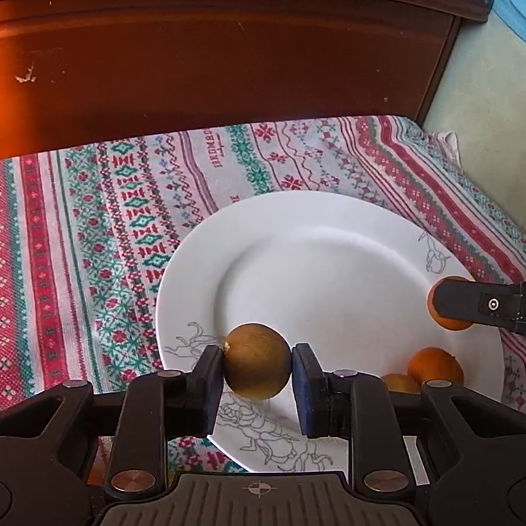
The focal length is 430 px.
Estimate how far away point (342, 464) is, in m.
0.178
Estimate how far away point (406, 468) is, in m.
0.062
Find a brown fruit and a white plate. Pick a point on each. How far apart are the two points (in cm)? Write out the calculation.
Brown fruit: at (258, 356), depth ≈ 14.5 cm
White plate: at (339, 273), depth ≈ 26.9 cm
Gap in the image plane ≈ 5.4 cm
Depth gap = 26.9 - 14.5 = 12.4 cm
Total distance = sqrt(gap in the image plane^2 + depth gap^2) = sqrt(5.4^2 + 12.4^2) = 13.5 cm
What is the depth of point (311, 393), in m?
0.107
